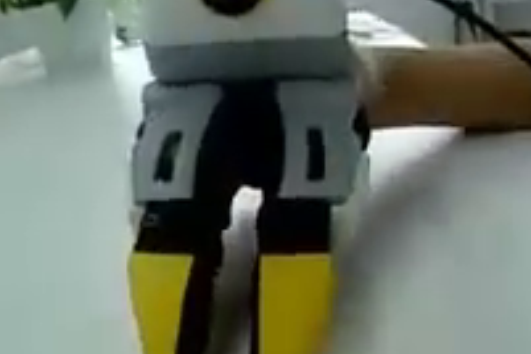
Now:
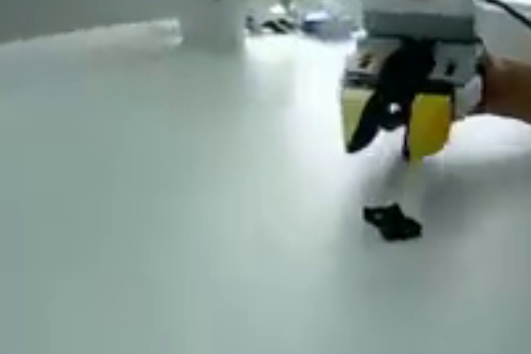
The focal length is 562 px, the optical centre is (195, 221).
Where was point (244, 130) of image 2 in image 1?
[49, 214]
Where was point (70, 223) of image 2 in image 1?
out of view
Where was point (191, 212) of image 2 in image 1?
out of view
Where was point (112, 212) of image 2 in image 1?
out of view
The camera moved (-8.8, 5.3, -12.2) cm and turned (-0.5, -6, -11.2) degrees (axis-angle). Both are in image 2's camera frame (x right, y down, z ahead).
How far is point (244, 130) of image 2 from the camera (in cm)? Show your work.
Match in image 1: (49, 214)
Lens distortion: small
Corrected for the turn = (49, 214) rotated by (0.5, 6, 11.2) degrees = (114, 187)
Disparity in x = 114 − 244 = -130 px
Pixels from centre = 114 − 195 = -81 px
Depth = (focal length × move right − pixels from centre × move ahead) / disparity = (562 × (-8.8) − (-81) × (-12.2)) / (-130) = (-4945.6 − 988.2) / (-130) = -5933.8 / (-130) = 45.6 cm
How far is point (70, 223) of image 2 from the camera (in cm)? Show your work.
Match in image 1: out of view, so can't triangulate
Depth ≈ 28.1 cm
